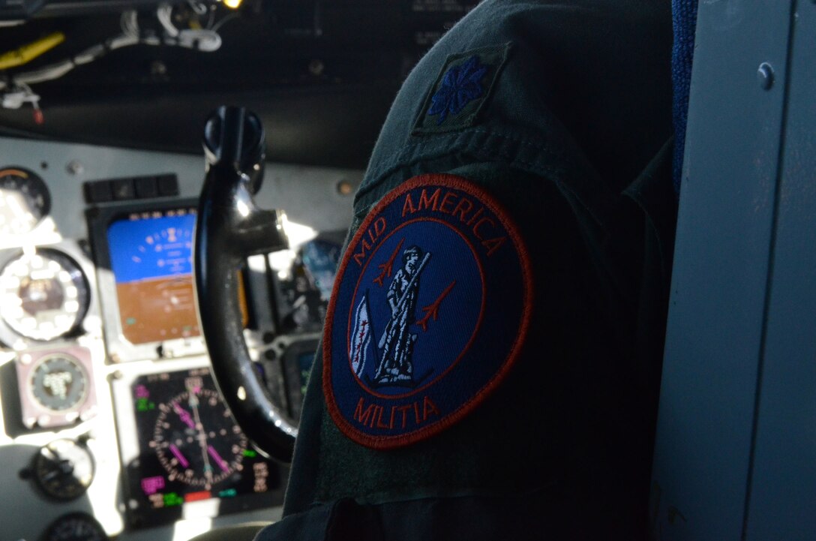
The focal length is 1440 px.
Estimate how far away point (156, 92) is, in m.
1.192
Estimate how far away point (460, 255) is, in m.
0.523
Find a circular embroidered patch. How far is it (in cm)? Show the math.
Position in the image: (424, 311)
Opposite edges: (370, 446), (472, 184)
Apparent size = sqrt((472 - 370)^2 + (446 - 184)^2) = 281 px
Real size: about 10.3 cm
Depth = focal length * real size / apparent size = 1440 * 10.3 / 281 = 52.8 cm
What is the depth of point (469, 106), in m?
0.541
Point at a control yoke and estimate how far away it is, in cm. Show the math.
Position in the image: (220, 268)
Opposite edges: (223, 107), (259, 449)
Apparent size = sqrt((259 - 223)^2 + (449 - 107)^2) = 344 px
Real size: about 19.7 cm
Depth = focal length * real size / apparent size = 1440 * 19.7 / 344 = 82.5 cm
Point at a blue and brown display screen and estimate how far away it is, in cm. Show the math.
Position in the image: (155, 274)
Opposite edges: (150, 212), (157, 341)
Apparent size = sqrt((157 - 150)^2 + (341 - 212)^2) = 129 px
Real size: about 11.0 cm
Depth = focal length * real size / apparent size = 1440 * 11.0 / 129 = 122.8 cm
